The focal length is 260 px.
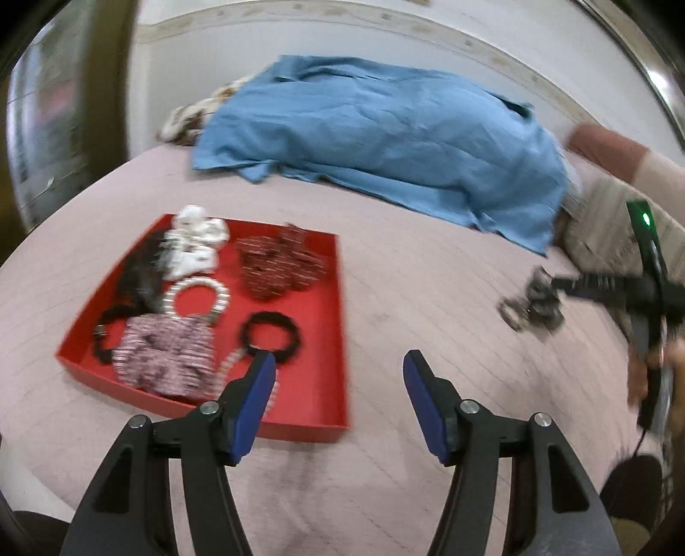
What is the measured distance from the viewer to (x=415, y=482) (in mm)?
147

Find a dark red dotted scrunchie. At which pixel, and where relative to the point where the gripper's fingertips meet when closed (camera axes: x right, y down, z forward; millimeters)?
[278, 269], offset (-60, -52, 122)

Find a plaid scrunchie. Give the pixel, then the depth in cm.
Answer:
(167, 355), 15.4 cm

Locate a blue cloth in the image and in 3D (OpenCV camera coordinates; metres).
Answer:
(385, 141), at (0.098, -0.319, 0.510)

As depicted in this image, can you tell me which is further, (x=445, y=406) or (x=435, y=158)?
(x=435, y=158)

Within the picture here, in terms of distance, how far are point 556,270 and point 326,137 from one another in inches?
25.24

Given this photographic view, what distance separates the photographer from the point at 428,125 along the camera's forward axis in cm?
48.7

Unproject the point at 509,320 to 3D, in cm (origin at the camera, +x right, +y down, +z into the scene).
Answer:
(24.0, 4.8, 31.8)

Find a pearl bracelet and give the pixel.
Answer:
[195,294]

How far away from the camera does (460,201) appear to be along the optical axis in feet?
1.89

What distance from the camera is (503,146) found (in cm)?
48.4

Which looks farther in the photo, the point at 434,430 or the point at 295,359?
the point at 295,359

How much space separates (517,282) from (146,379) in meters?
0.54

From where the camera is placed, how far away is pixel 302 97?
552 millimetres

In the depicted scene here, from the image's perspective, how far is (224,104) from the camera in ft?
1.73

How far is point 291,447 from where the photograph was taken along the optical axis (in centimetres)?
15.5

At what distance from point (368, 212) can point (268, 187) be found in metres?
0.20

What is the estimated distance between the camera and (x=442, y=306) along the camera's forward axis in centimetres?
31.3

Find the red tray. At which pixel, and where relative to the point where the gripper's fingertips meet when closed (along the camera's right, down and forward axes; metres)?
(329,342), offset (-0.010, 0.015, 0.104)

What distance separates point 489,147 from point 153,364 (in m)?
0.71

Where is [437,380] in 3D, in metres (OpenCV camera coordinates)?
(0.035, 0.034, 0.086)

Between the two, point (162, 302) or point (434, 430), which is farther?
point (162, 302)

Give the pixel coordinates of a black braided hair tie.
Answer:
[269,337]
